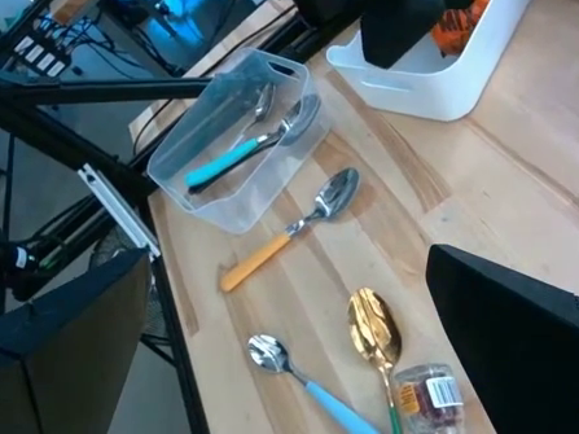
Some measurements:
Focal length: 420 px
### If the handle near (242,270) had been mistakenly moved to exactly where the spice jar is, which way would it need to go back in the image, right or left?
left

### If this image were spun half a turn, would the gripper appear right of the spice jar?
yes

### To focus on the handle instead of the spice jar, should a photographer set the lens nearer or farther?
farther

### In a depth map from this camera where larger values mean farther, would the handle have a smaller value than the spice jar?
no

